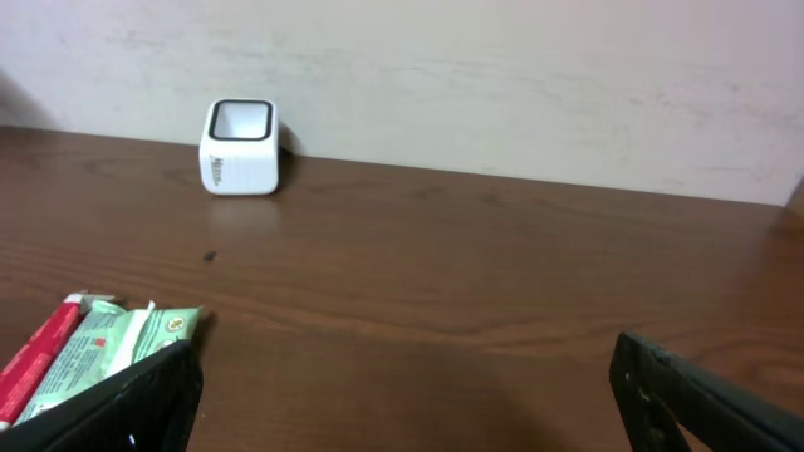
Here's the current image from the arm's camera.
Q1. Which way must you shift to be aligned with the green packet @ (121, 334): left or right? Tell me briefly.
A1. Left, no doubt.

Q2. Quick check: fingertips to the green packet @ (121, 334), along the approach axis, how far in cm? Tell me briefly.
A2. 14.1 centimeters forward.

